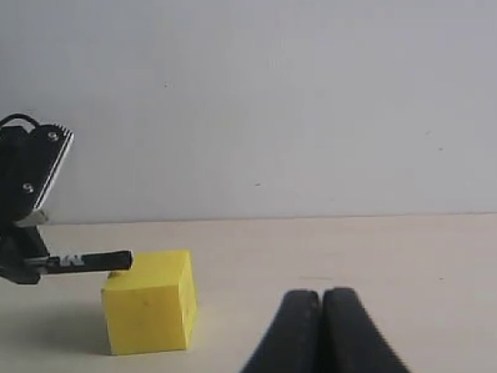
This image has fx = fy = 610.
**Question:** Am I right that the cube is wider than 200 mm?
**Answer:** No.

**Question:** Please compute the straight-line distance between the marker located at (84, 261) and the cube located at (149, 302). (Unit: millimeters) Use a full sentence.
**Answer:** From the marker to the cube it is 58 mm.

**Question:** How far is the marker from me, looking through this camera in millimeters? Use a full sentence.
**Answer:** The depth of the marker is 456 mm.

